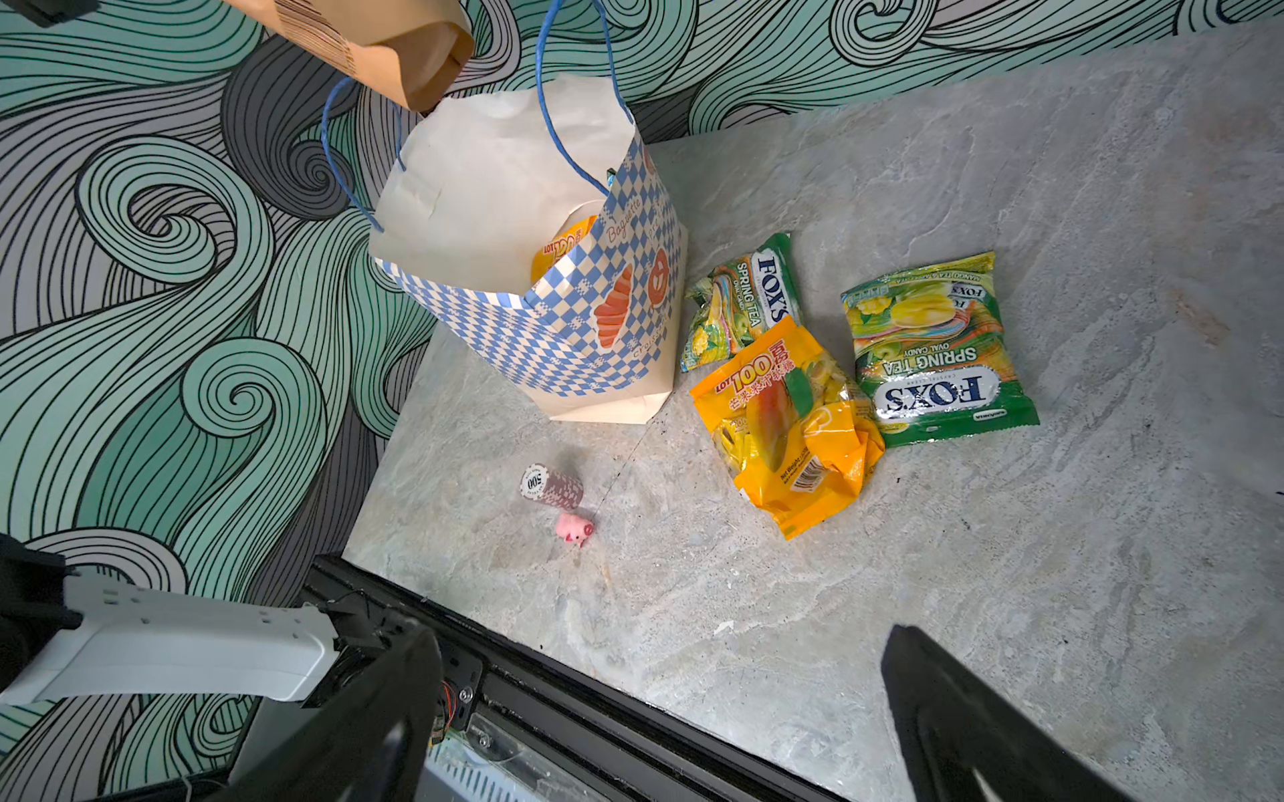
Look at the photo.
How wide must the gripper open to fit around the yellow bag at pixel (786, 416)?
I'd put it at 13.3 centimeters.
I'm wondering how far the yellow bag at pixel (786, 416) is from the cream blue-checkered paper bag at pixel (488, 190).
Around 43.7 centimeters.
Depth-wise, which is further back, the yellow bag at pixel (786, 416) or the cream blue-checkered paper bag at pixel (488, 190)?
Farther: the cream blue-checkered paper bag
